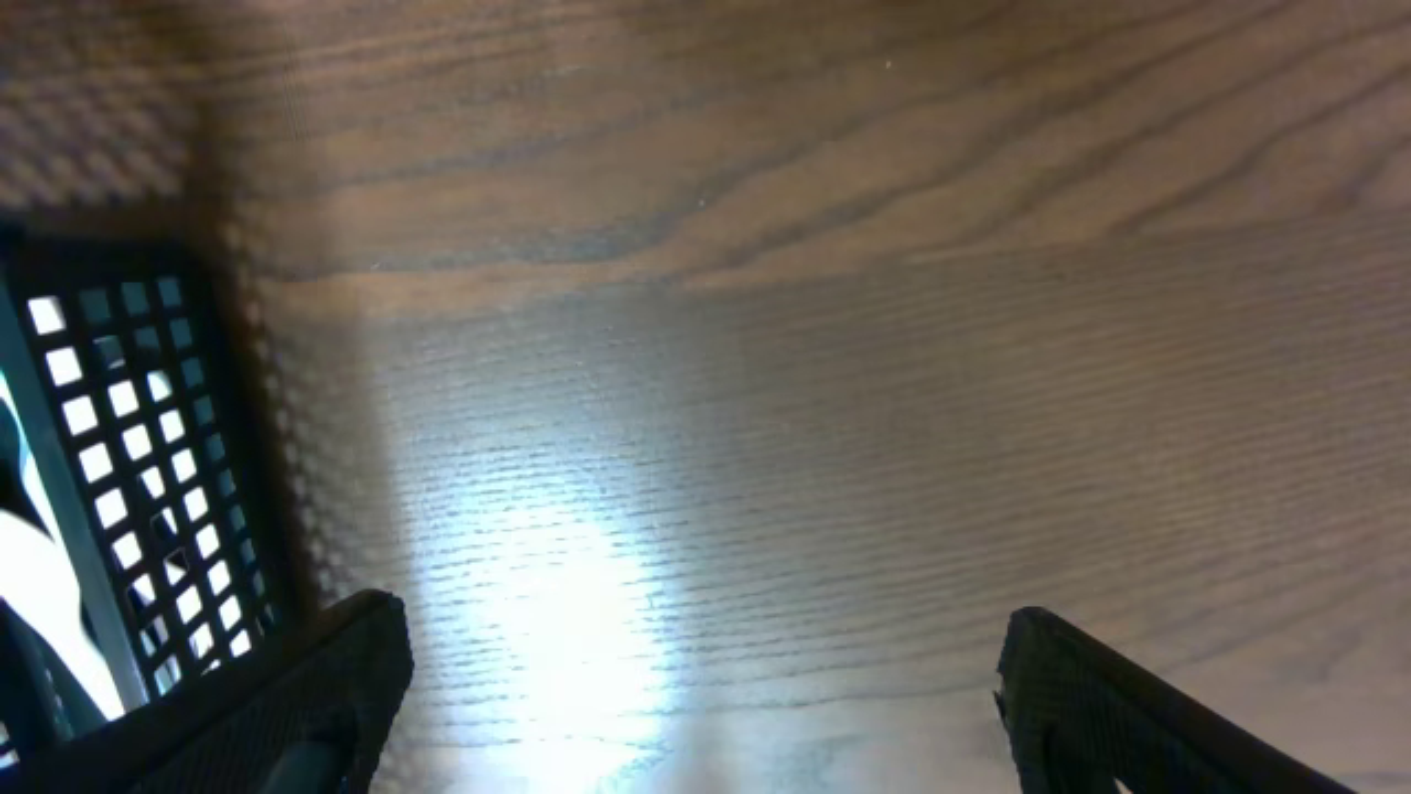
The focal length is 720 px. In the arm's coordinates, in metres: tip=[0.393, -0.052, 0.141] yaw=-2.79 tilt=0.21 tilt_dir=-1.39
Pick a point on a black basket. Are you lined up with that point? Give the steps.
Black basket: pixel (120, 365)
Going straight down, the gripper lands at: (685, 397)
Gap right in the image ≈ -0.148 m
Gap up in the image ≈ 0.021 m
Image right, in the arm's axes = (cos(yaw), sin(yaw)) = (cos(-2.79), sin(-2.79)) = (-0.939, -0.344)
Image up, in the arm's axes = (-sin(yaw), cos(yaw)) = (0.344, -0.939)
Move = gap right × image right + gap up × image up = -0.148 × (-0.939, -0.344) + 0.021 × (0.344, -0.939) = (0.146, 0.031) m
New position = tip + move = (0.393, -0.052) + (0.146, 0.031) = (0.539, -0.021) m
Length of the move = √(0.146² + 0.031²) = 0.149 m
Lined up (within 0.02 m)? 0.149 ≥ 0.02, so no
